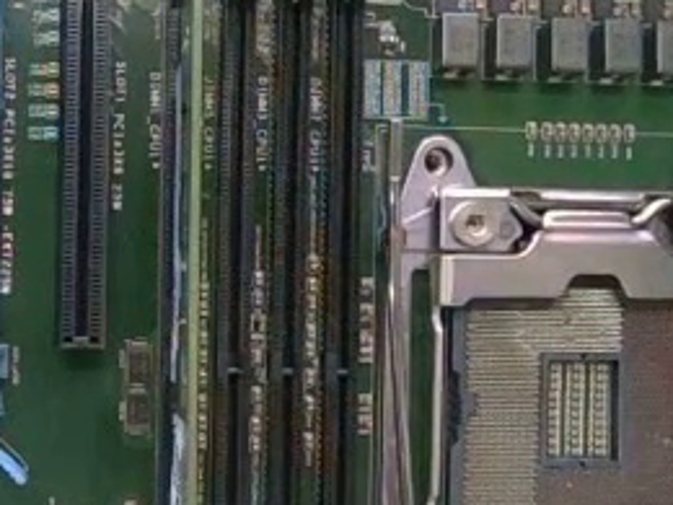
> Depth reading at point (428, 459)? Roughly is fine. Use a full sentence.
The camera sees point (428, 459) at a depth of 8 inches.
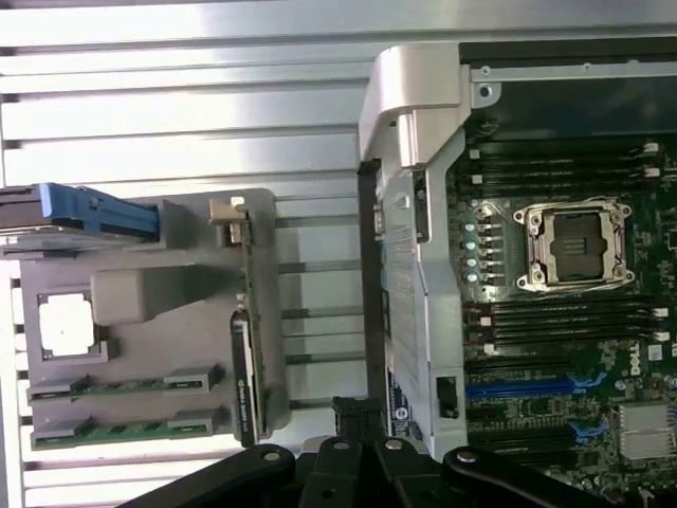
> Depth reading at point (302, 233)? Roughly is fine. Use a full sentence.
The camera sees point (302, 233) at a depth of 14 inches.
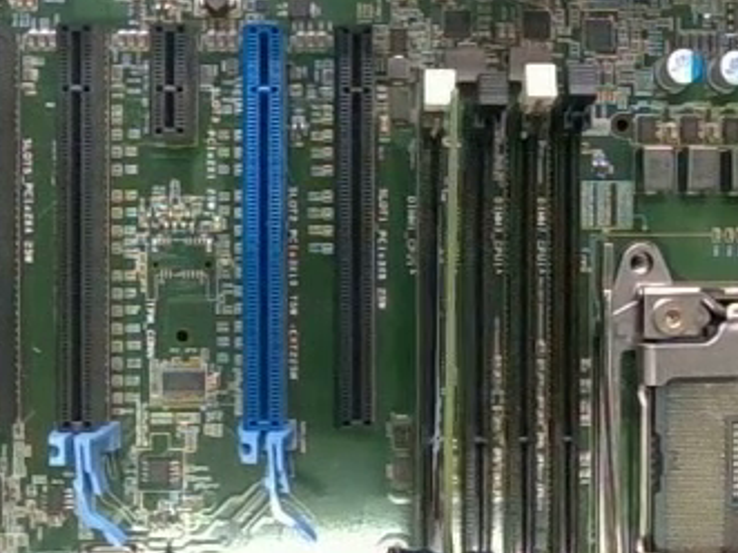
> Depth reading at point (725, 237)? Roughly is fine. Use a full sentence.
The camera sees point (725, 237) at a depth of 8 inches.
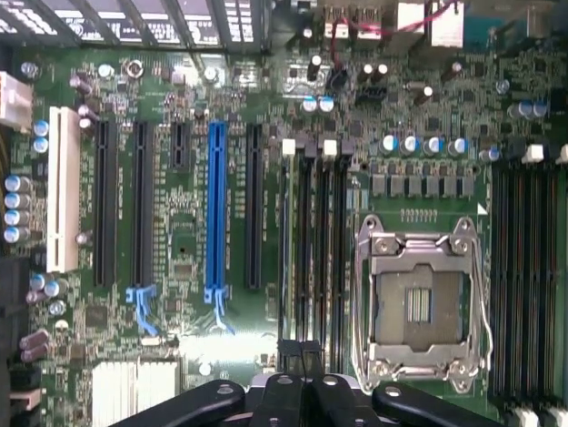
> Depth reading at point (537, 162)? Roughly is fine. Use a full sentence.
The camera sees point (537, 162) at a depth of 8 inches.
